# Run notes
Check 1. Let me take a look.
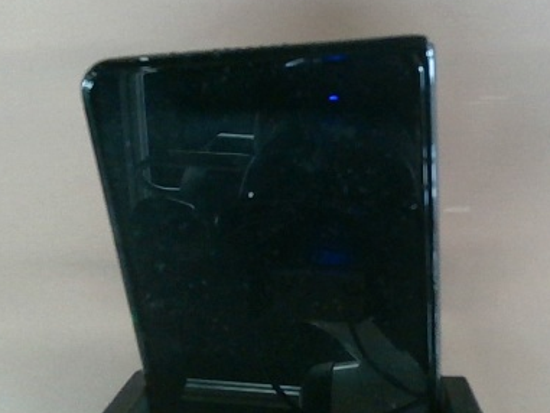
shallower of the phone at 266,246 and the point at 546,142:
The phone at 266,246
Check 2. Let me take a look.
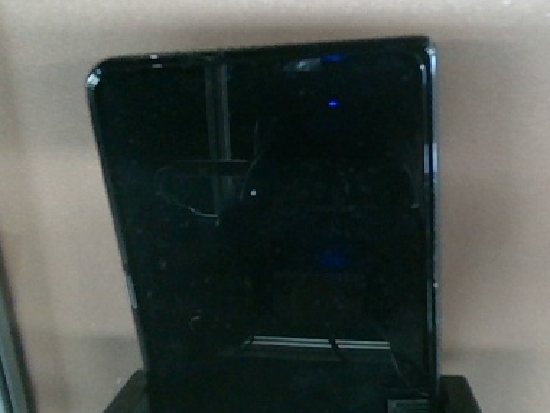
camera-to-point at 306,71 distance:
10.7 centimeters
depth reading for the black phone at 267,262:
12.3 centimeters
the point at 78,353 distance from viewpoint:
16.7 centimeters
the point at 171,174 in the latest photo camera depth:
11.9 centimeters
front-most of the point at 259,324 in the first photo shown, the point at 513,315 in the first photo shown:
The point at 259,324 in the first photo shown
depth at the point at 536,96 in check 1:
18.3 centimeters
